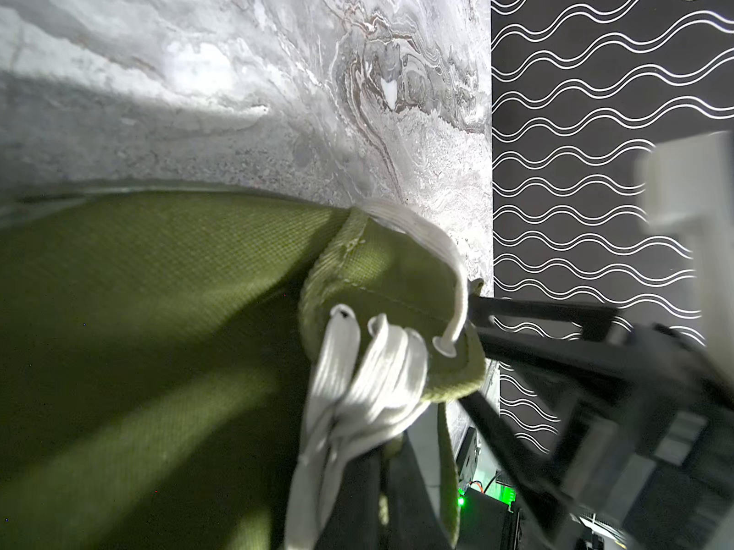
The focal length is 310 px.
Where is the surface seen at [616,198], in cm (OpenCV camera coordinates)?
(37.1, -10.7, 43.0)

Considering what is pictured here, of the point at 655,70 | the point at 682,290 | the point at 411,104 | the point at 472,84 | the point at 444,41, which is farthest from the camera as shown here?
the point at 682,290

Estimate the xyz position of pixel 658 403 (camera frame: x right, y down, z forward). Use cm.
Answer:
(9.7, 4.0, 9.8)

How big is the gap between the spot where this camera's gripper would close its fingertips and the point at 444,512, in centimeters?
3.7

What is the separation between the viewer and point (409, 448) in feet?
0.27

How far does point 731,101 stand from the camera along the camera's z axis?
336 mm

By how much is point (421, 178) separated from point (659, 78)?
15.23 inches

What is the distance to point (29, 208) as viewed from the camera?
0.08 m

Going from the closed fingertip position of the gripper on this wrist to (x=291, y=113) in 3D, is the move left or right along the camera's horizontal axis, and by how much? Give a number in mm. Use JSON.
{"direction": "left", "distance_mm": 39}

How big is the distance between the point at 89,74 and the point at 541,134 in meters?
0.53

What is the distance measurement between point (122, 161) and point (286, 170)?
0.06 m

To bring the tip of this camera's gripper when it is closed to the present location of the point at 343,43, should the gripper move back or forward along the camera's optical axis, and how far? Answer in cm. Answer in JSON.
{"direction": "forward", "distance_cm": 6.0}

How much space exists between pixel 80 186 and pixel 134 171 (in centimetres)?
1.3

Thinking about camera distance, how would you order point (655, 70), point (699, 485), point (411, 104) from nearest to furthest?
1. point (699, 485)
2. point (411, 104)
3. point (655, 70)

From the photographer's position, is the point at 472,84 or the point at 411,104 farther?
the point at 472,84

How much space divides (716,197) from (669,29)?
17.18 inches

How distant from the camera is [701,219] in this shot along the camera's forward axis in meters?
0.10

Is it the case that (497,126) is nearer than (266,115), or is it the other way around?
(266,115)

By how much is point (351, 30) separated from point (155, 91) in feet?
0.37

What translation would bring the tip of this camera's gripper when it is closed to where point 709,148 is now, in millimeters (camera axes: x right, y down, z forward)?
(114, -87, 1)

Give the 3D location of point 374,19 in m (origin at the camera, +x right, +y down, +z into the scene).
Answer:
(0.005, -0.143, 0.177)

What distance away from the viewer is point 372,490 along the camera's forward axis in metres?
0.07

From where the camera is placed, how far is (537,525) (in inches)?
5.45

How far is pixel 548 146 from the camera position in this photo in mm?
452

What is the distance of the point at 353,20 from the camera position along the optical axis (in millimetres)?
162

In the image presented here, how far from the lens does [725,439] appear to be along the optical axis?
0.281ft

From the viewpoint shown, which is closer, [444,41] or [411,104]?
[411,104]
